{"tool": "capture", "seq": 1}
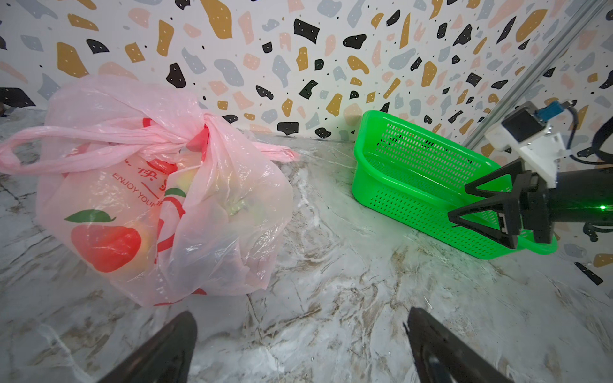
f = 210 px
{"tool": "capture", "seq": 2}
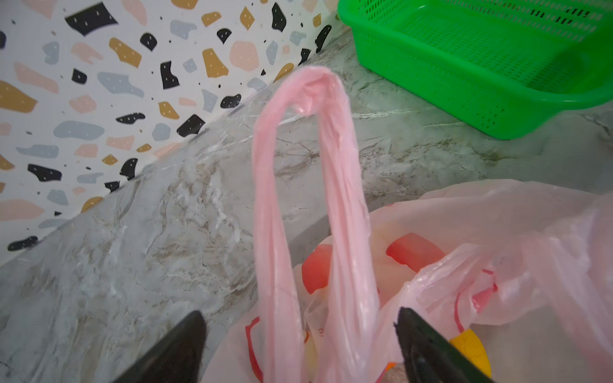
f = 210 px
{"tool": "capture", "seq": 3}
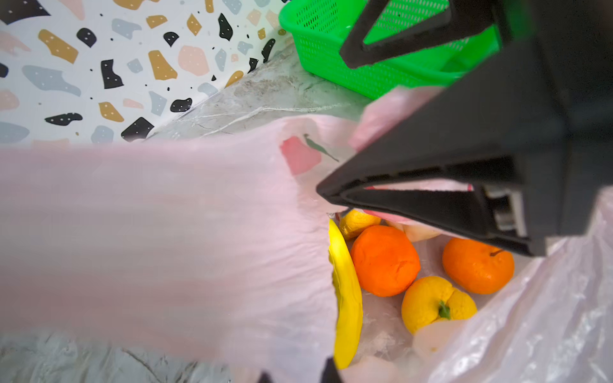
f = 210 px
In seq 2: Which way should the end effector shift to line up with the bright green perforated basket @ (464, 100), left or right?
Should be right.
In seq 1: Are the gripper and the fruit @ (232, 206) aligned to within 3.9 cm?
No.
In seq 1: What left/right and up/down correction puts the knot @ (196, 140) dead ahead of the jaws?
12.0 cm left and 3.5 cm up should do it.
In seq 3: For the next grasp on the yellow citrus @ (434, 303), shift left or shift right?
Right, no doubt.
